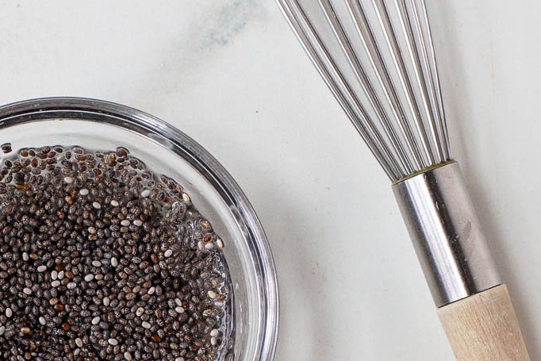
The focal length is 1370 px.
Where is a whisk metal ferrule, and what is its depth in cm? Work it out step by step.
Location: (446, 234)
Opposite edges: (423, 171), (470, 297)
Span in pixels = √((470 - 423)² + (297 - 171)²) = 134 px
Actual span ≈ 2.7 cm
Depth = focal length · actual span / span in pixels = 1370 · 2.7 / 134 = 27.6 cm
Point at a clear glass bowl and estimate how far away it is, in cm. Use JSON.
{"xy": [94, 136], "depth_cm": 29.4}
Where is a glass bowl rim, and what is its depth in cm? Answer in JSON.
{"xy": [113, 121], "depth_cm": 29.0}
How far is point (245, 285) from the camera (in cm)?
29.4
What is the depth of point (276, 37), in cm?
29.6
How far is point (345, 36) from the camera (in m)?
0.292
